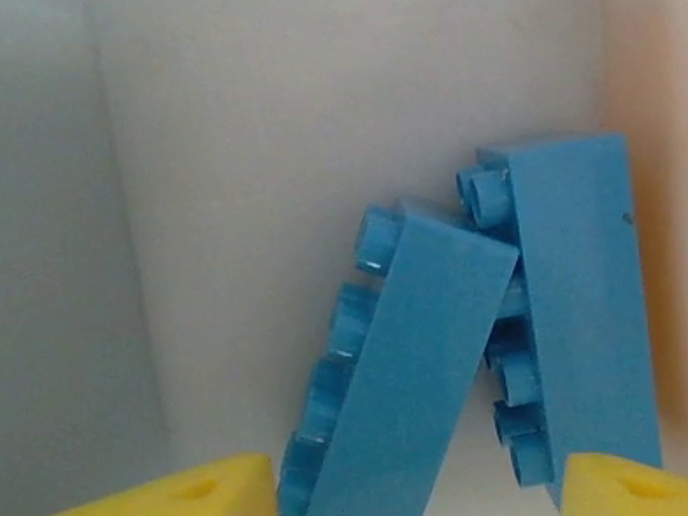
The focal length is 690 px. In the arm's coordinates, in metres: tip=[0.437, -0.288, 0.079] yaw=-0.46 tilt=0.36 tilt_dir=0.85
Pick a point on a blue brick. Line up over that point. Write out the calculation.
Blue brick: pixel (394, 376)
Where the gripper would land: (406, 433)
Error right in the image ≈ -0.002 m
Error up in the image ≈ 0.010 m
Image right, in the arm's axes = (cos(yaw), sin(yaw)) = (cos(-0.46), sin(-0.46)) = (0.896, -0.444)
Image up, in the arm's axes = (-sin(yaw), cos(yaw)) = (0.444, 0.896)
Move = error right × image right + error up × image up = -0.002 × (0.896, -0.444) + 0.010 × (0.444, 0.896) = (0.003, 0.010) m
Target = tip + move = (0.437, -0.288) + (0.003, 0.010) = (0.440, -0.278) m
Distance to move = √(0.003² + 0.010²) = 0.010 m
Lined up already (within 0.02 m)? 0.010 < 0.02, so yes
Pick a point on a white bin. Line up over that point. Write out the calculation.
White bin: pixel (167, 34)
Where the gripper would land: (406, 433)
Error right in the image ≈ -0.041 m
Error up in the image ≈ 0.068 m
Image right, in the arm's axes = (cos(yaw), sin(yaw)) = (cos(-0.46), sin(-0.46)) = (0.896, -0.444)
Image up, in the arm's axes = (-sin(yaw), cos(yaw)) = (0.444, 0.896)
Move = error right × image right + error up × image up = -0.041 × (0.896, -0.444) + 0.068 × (0.444, 0.896) = (-0.007, 0.079) m
Target = tip + move = (0.437, -0.288) + (-0.007, 0.079) = (0.430, -0.209) m
Distance to move = √((-0.007)² + 0.079²) = 0.079 m
Lined up already (within 0.02 m)? 0.079 ≥ 0.02, so no
